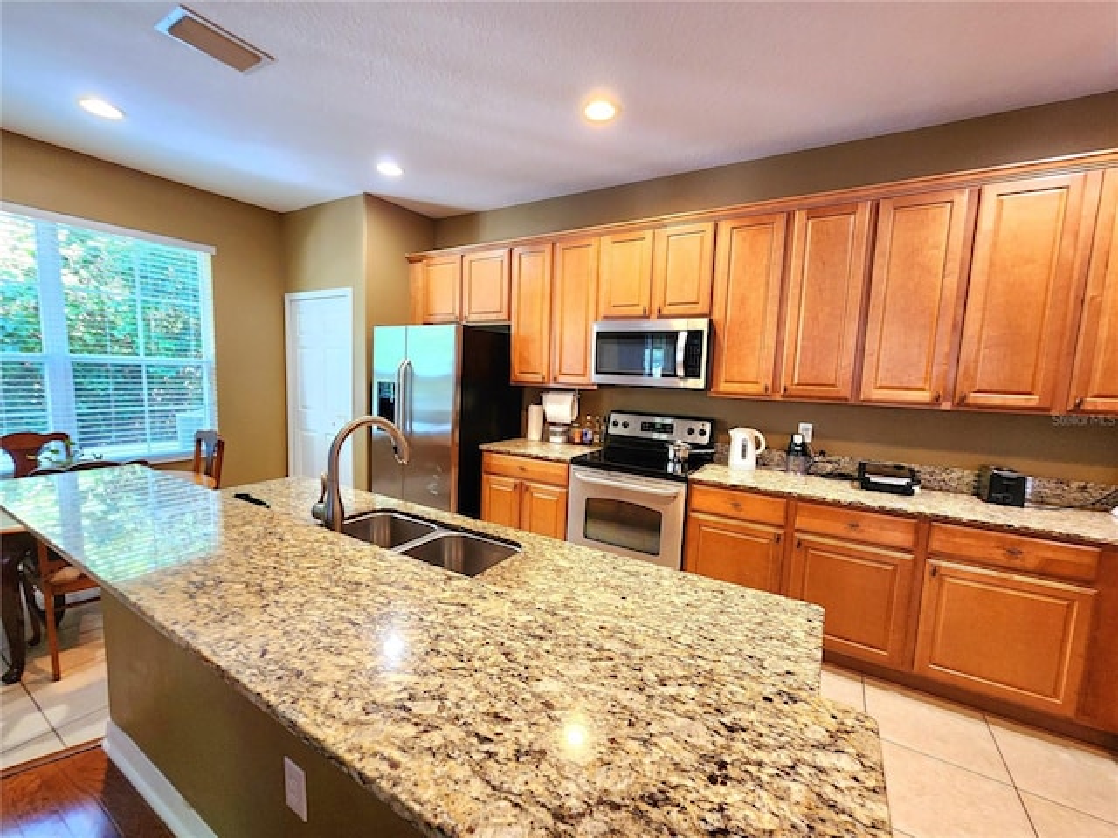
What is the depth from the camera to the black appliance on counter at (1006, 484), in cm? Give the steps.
Edge pixels: (977, 482), (1028, 491)
Real span across the view: about 23.6 cm
Apparent span = sqrt((1028 - 977)^2 + (491 - 482)^2) = 52 px
Focal length: about 480 px
Depth = focal length * real span / apparent span = 480 * 23.6 / 52 = 217.8 cm
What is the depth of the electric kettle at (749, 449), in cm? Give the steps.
Edge pixels: (747, 427), (747, 471)
Real span across the view: about 25.9 cm
Apparent span = 471 - 427 = 44 px
Depth = focal length * real span / apparent span = 480 * 25.9 / 44 = 282.5 cm
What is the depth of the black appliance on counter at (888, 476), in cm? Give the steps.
Edge pixels: (857, 473), (920, 482)
Real span across the view: about 31.7 cm
Apparent span = sqrt((920 - 857)^2 + (482 - 473)^2) = 64 px
Depth = focal length * real span / apparent span = 480 * 31.7 / 64 = 237.8 cm
